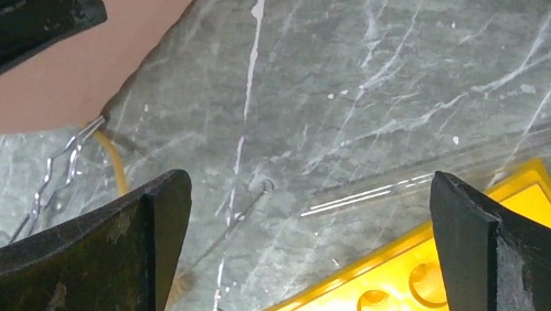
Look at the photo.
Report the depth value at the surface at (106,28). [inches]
14.0 in

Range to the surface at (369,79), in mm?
328 mm

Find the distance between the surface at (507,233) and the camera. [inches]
3.4 in

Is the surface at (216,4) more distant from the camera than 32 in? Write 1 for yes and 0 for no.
0

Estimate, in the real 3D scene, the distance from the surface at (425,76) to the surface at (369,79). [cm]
3.9 cm

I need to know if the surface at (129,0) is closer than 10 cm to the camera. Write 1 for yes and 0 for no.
0

